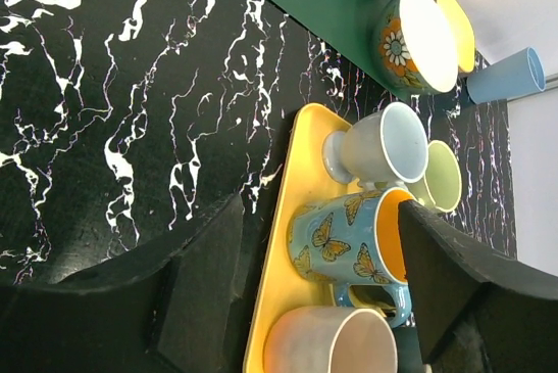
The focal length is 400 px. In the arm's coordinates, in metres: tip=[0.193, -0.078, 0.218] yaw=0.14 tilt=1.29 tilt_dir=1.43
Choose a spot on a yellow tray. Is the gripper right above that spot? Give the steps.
Yellow tray: pixel (277, 255)
Where the gripper would land: (124, 242)
Gap right in the picture ≈ 0.143 m
Gap up in the picture ≈ -0.001 m
Picture right, in the arm's axes = (cos(yaw), sin(yaw)) = (cos(0.14), sin(0.14)) = (0.990, 0.140)
Picture up, in the arm's axes = (-sin(yaw), cos(yaw)) = (-0.140, 0.990)
Move = gap right × picture right + gap up × picture up = 0.143 × (0.990, 0.140) + (-0.001) × (-0.140, 0.990) = (0.142, 0.019) m
New position = tip + move = (0.193, -0.078) + (0.142, 0.019) = (0.335, -0.059) m
Length of the move = √(0.142² + 0.019²) = 0.143 m
Lined up (within 0.02 m)? 0.143 ≥ 0.02, so no
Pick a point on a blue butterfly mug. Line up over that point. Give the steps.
Blue butterfly mug: pixel (337, 250)
Where the gripper would land: (124, 242)
Gap right in the picture ≈ 0.153 m
Gap up in the picture ≈ 0.001 m
Picture right, in the arm's axes = (cos(yaw), sin(yaw)) = (cos(0.14), sin(0.14)) = (0.990, 0.140)
Picture up, in the arm's axes = (-sin(yaw), cos(yaw)) = (-0.140, 0.990)
Move = gap right × picture right + gap up × picture up = 0.153 × (0.990, 0.140) + 0.001 × (-0.140, 0.990) = (0.151, 0.022) m
New position = tip + move = (0.193, -0.078) + (0.151, 0.022) = (0.344, -0.056) m
Length of the move = √(0.151² + 0.022²) = 0.153 m
Lined up to begin with (within 0.02 m)? 0.153 ≥ 0.02, so no
